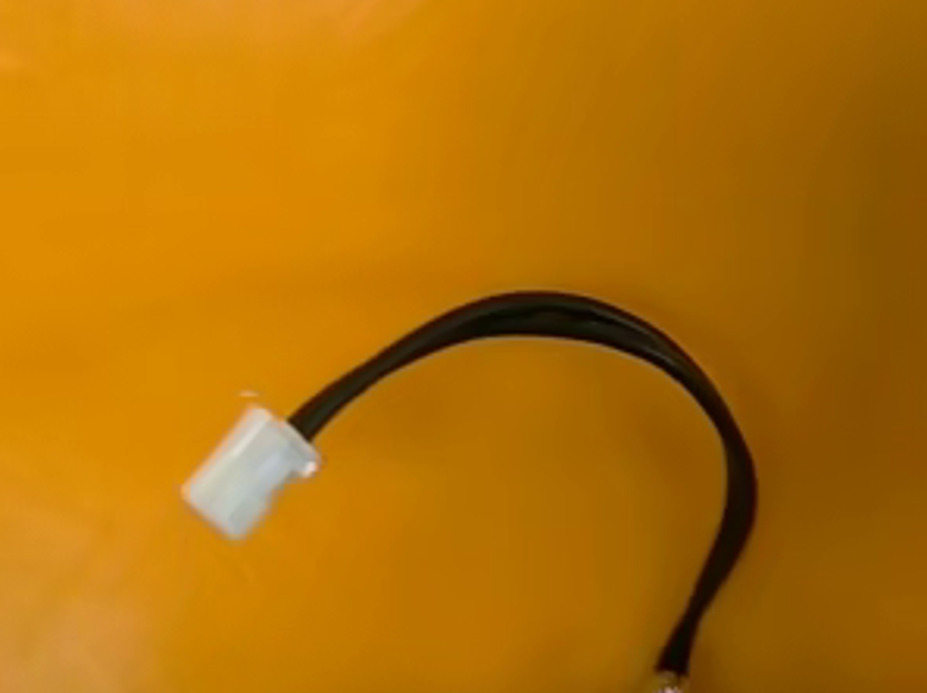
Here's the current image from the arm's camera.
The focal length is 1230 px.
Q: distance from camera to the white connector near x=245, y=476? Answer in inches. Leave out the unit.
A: 4.2
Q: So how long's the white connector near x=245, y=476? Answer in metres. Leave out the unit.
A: 0.011
